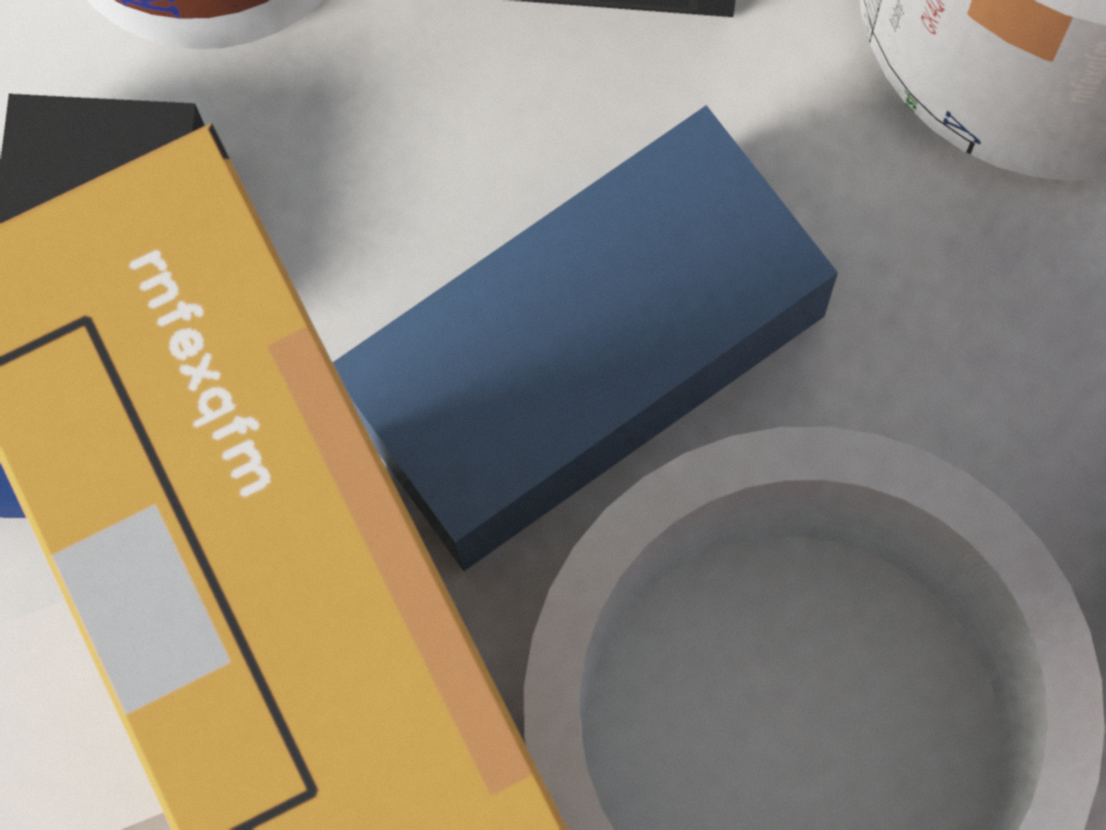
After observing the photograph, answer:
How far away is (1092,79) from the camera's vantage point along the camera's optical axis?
0.422 meters

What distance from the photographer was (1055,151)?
456 millimetres

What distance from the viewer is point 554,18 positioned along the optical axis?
0.486 meters

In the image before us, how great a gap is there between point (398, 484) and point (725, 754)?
0.078m

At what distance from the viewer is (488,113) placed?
481 millimetres

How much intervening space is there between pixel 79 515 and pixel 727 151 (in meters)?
0.203

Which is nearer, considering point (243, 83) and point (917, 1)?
point (917, 1)

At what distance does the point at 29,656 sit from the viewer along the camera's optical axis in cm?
41.7

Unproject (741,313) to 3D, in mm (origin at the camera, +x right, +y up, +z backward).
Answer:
(33, 18, -442)

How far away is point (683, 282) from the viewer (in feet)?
1.454

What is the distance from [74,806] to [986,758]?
16.2 cm

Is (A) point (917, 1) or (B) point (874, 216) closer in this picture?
(A) point (917, 1)

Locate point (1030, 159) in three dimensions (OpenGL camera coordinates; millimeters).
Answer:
(89, 47, -462)

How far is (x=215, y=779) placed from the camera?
0.267 meters

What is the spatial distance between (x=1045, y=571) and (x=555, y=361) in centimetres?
9.3

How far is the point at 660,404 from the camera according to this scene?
1.453 feet

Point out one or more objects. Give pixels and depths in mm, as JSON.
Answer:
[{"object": "block", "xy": [586, 336], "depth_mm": 441}]

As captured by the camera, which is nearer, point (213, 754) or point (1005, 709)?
point (213, 754)
